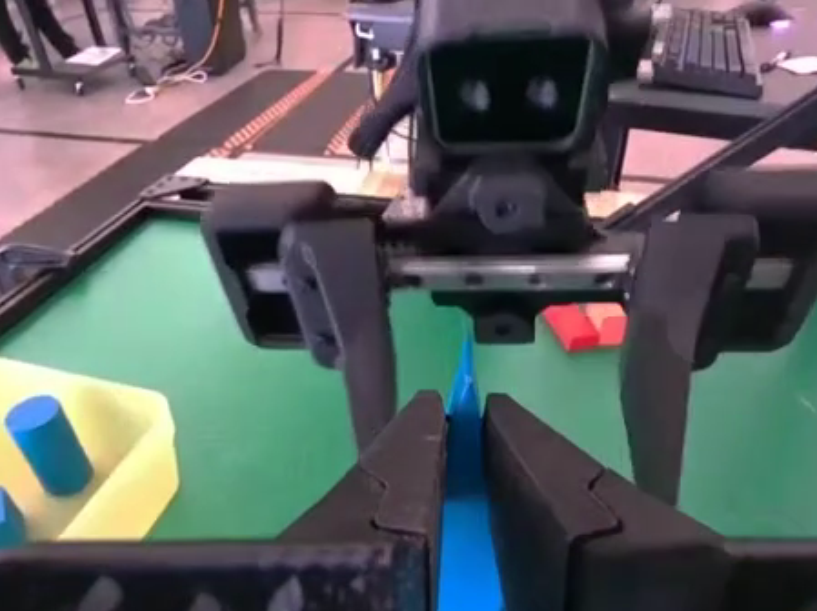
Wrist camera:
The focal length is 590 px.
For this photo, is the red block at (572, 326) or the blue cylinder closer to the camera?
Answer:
the blue cylinder
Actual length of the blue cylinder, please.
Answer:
6.8 centimetres
